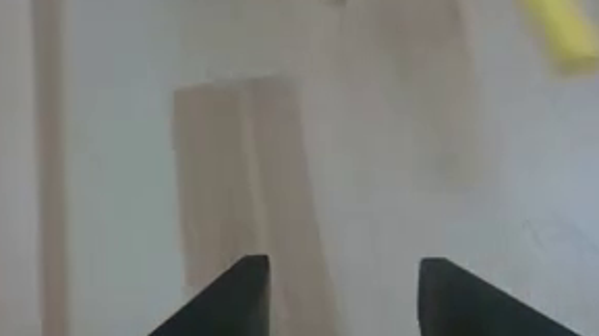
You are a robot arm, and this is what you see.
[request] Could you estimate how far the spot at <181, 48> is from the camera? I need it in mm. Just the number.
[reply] 207
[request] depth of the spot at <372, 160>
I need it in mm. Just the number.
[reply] 192
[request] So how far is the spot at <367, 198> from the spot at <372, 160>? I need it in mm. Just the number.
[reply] 11
